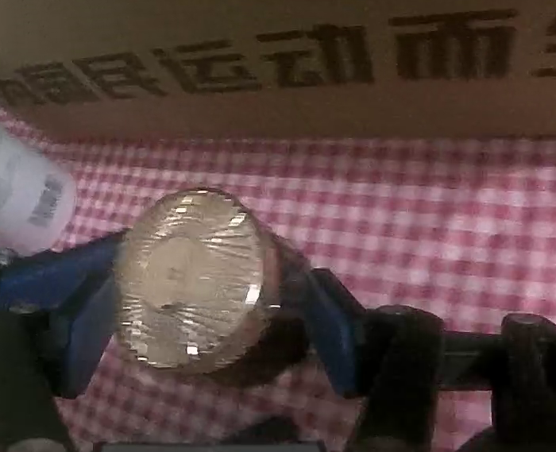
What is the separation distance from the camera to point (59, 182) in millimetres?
262

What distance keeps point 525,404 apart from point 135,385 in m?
0.17

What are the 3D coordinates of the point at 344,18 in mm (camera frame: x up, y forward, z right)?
(47, 131, 16)

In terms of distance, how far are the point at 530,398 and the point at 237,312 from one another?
6.5 cm

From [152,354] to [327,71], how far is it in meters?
0.09

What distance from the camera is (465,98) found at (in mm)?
154

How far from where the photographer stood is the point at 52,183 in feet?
0.85

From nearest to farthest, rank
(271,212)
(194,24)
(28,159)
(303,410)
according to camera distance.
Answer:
(194,24)
(303,410)
(271,212)
(28,159)

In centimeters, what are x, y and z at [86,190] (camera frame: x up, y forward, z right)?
(1.6, 26.8, -8.9)

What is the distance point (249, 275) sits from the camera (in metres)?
0.12

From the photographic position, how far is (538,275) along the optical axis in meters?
0.15

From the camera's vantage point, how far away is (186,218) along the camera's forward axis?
13.3 centimetres

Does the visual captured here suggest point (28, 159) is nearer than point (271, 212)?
No

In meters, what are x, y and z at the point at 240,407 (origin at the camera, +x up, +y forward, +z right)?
(-0.060, 0.188, -0.011)

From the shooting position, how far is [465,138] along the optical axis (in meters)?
0.18

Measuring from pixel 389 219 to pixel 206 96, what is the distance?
0.07 meters

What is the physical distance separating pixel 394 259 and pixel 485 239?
29mm

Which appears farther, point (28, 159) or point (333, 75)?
point (28, 159)

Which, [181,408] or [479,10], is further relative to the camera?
[181,408]

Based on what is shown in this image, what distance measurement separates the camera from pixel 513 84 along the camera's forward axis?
141 millimetres

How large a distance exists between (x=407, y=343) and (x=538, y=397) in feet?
0.08

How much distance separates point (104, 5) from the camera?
150 millimetres

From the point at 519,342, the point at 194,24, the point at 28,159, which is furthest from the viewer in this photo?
the point at 28,159
